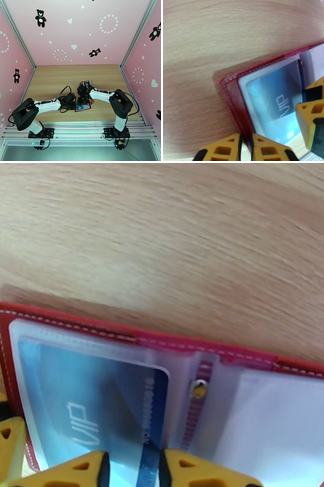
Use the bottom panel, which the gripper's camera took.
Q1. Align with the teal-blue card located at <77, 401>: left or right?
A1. left

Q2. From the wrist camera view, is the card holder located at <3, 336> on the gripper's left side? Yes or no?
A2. yes

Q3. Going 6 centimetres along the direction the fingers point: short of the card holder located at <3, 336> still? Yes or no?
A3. no

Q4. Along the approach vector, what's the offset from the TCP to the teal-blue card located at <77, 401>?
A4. 0.013 metres

